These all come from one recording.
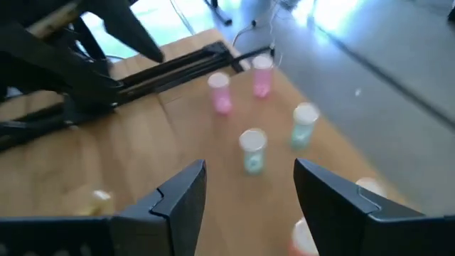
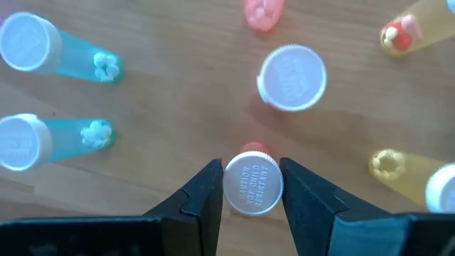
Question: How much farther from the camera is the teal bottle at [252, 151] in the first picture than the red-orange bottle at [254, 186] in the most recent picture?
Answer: 13.9 cm

